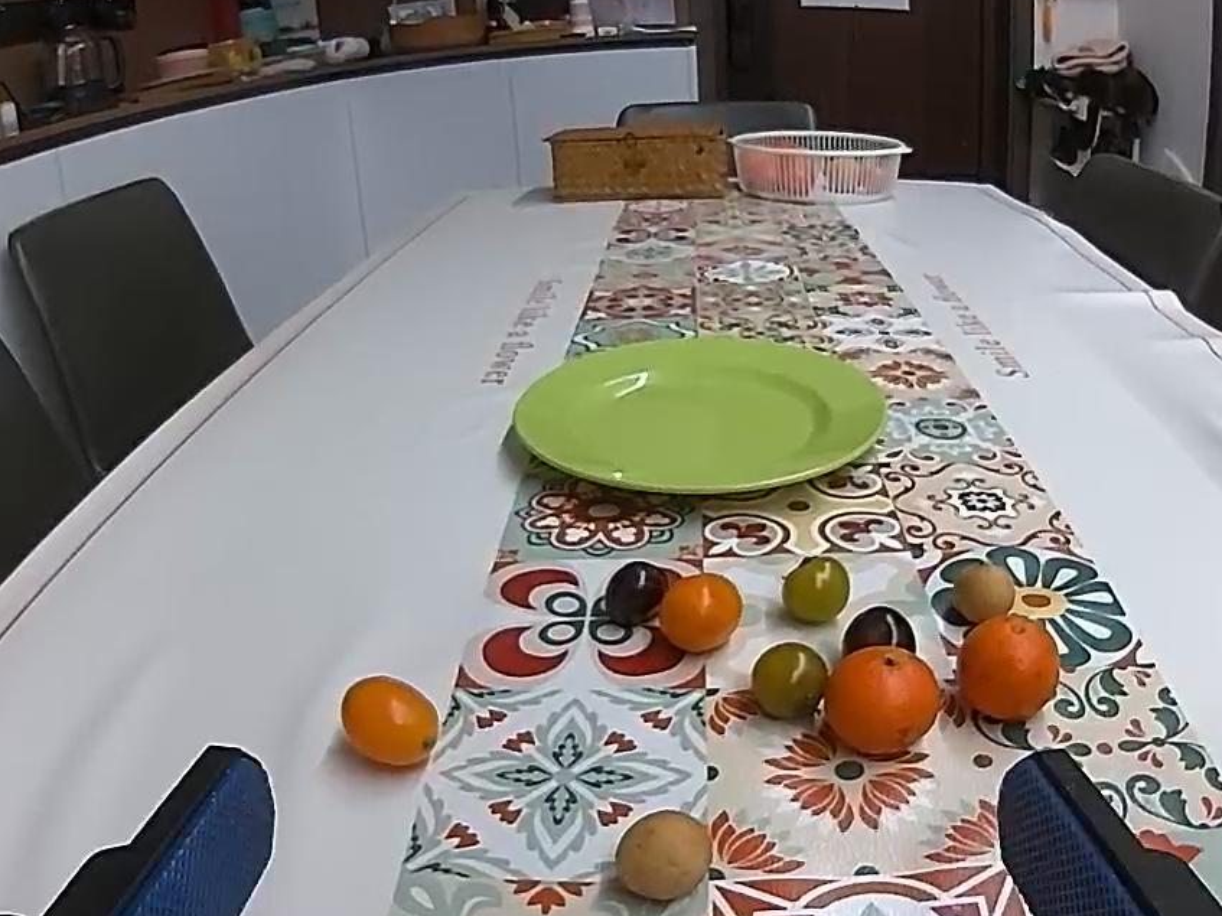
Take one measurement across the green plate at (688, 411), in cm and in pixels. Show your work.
Physical size ≈ 21.6 cm
Opposite edges: (514, 416), (883, 416)
Apparent size = 883 − 514 = 369 px
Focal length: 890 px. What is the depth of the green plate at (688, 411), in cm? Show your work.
Depth = focal length × physical size ÷ apparent size = 890 × 21.6 ÷ 369 = 52.1 cm
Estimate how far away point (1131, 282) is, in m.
0.824
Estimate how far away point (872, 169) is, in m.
1.163
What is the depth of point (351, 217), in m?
2.078
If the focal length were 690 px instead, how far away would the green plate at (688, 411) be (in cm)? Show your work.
Depth = focal length × physical size ÷ apparent size = 690 × 21.6 ÷ 369 = 40.4 cm
